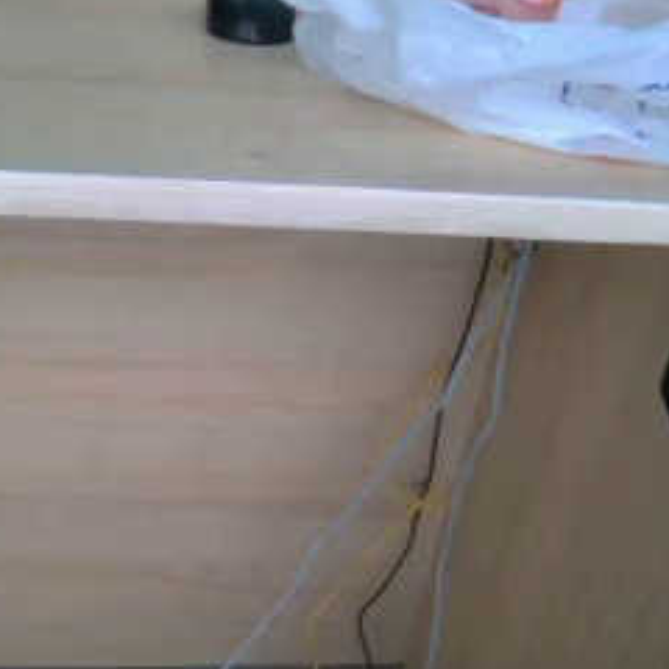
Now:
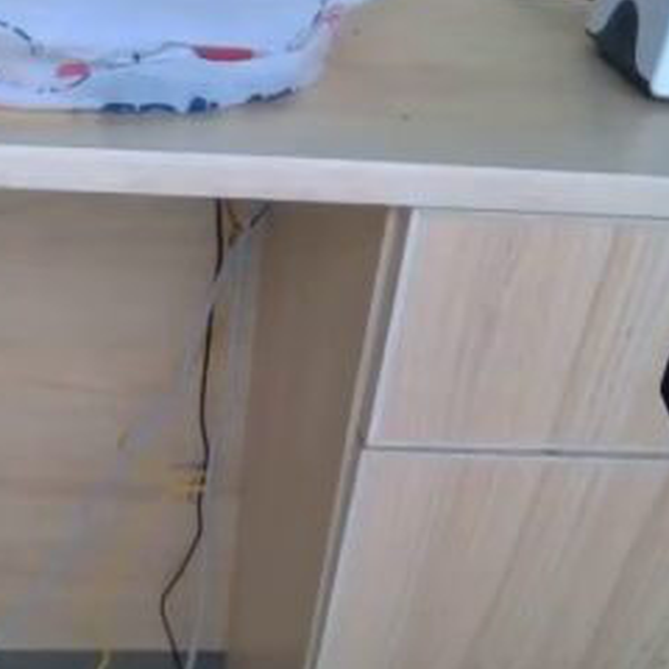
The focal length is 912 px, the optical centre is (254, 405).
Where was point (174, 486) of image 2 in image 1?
[392, 504]
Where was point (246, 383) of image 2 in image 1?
[490, 403]
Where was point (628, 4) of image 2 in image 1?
out of view
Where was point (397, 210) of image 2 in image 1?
out of view
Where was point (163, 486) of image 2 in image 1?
[381, 504]
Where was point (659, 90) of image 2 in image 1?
out of view
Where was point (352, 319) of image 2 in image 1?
out of view
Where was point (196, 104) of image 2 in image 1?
out of view
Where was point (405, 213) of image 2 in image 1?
out of view
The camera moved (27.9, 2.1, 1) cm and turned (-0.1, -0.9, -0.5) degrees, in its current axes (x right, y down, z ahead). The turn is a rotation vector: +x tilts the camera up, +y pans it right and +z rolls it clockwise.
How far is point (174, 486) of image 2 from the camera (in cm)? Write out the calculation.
Match in image 1: (392, 504)
Lens distortion: small
Without the rotation = (392, 504) rotated by (0.1, 0.9, 0.5) degrees = (406, 504)
Disparity in x = 406 − 174 = 232 px
Pixels from centre = 406 − 254 = 152 px
Depth = (focal length × move right − pixels from centre × move ahead) / disparity = (912 × 27.9 − 152 × 1) / 232 = (25444.8 − 152) / 232 = 25292.8 / 232 = 109.0 cm
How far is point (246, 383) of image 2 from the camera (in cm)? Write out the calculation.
Match in image 1: (490, 403)
Lens distortion: small
Without the rotation = (490, 403) rotated by (0.1, 0.9, 0.5) degrees = (505, 404)
Disparity in x = 505 − 246 = 259 px
Pixels from centre = 505 − 254 = 251 px
Depth = (focal length × move right − pixels from centre × move ahead) / disparity = (912 × 27.9 − 251 × 1) / 259 = (25444.8 − 251) / 259 = 25193.8 / 259 = 97.3 cm
